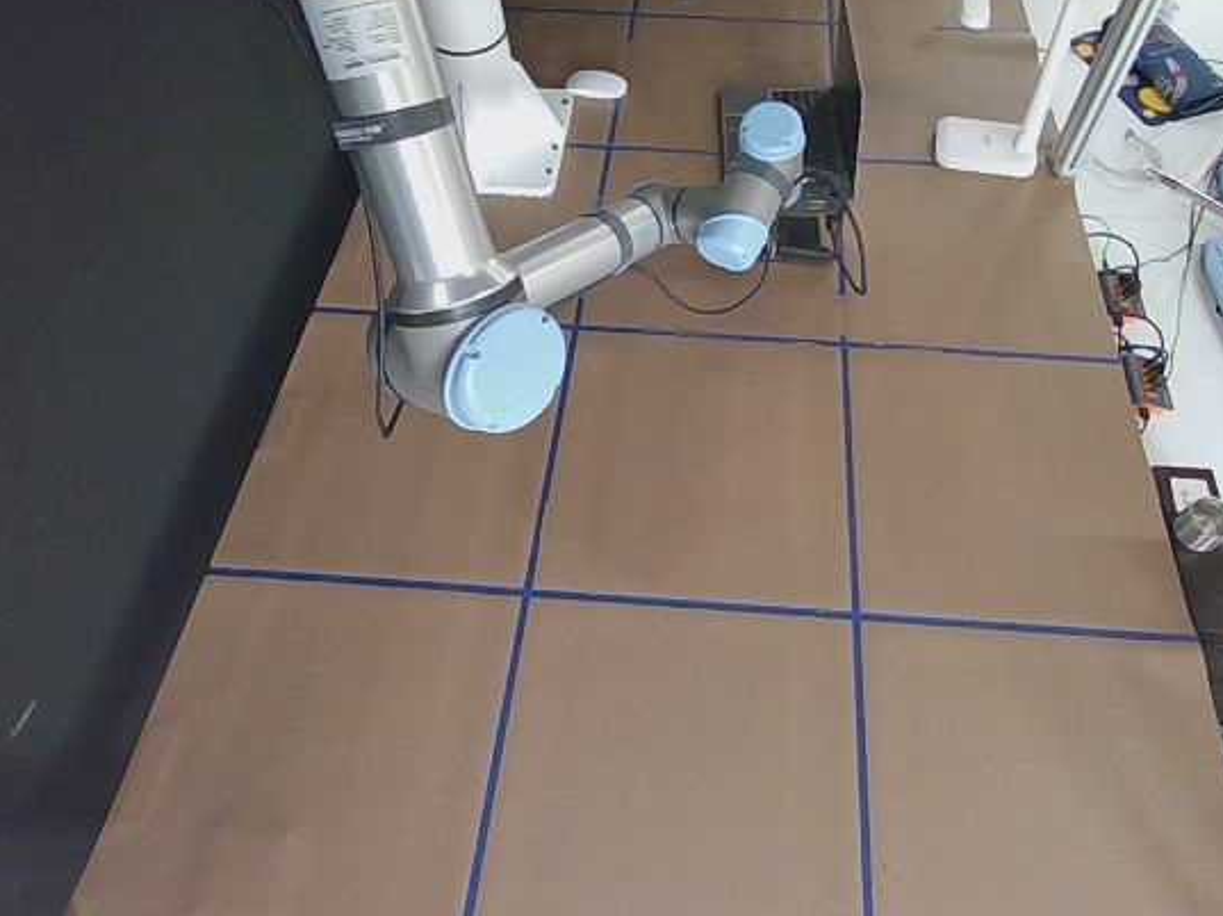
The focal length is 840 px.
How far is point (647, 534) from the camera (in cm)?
106.8
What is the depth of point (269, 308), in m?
1.33
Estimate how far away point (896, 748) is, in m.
0.93
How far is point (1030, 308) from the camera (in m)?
1.28
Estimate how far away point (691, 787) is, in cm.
90.2
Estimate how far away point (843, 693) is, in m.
0.96
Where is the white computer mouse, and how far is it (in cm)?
(591, 83), 155.5 cm
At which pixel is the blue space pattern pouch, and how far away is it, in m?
(1167, 80), 1.720 m
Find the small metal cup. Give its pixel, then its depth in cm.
(1205, 522), 108.6 cm
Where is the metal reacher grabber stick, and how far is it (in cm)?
(1137, 158), 162.2 cm
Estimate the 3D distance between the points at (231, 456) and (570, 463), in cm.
51.8
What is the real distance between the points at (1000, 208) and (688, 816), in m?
1.04
